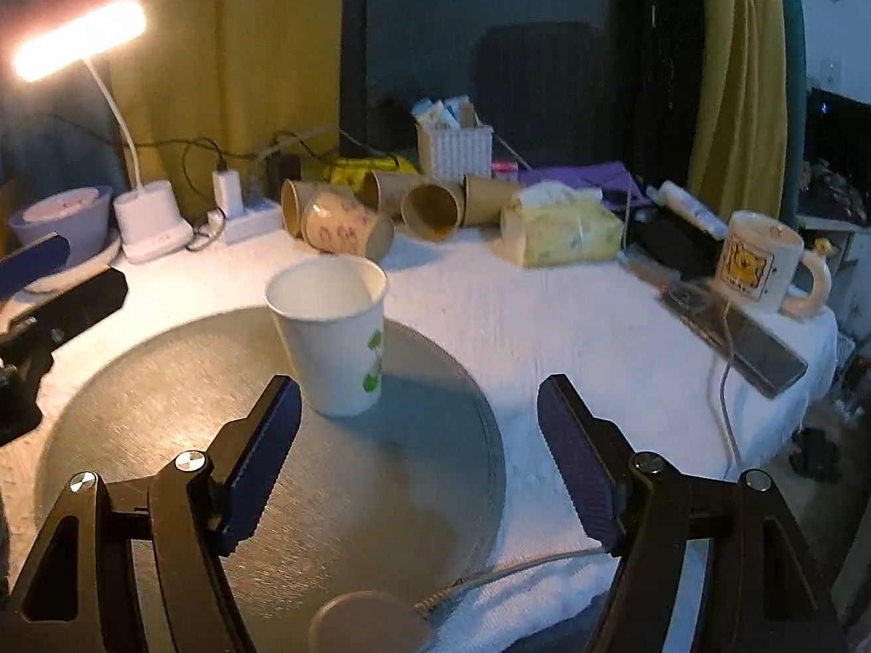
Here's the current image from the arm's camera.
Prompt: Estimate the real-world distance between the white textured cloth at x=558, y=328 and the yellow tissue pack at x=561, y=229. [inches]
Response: approximately 5.0 inches

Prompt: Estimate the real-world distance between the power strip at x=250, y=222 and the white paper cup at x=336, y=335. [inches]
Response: approximately 14.5 inches

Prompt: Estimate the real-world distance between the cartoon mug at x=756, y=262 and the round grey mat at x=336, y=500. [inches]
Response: approximately 16.9 inches

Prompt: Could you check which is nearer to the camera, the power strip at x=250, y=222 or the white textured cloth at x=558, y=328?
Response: the white textured cloth

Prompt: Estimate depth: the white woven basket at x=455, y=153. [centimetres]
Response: approximately 56.7 centimetres

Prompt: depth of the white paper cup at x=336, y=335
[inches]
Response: approximately 8.2 inches

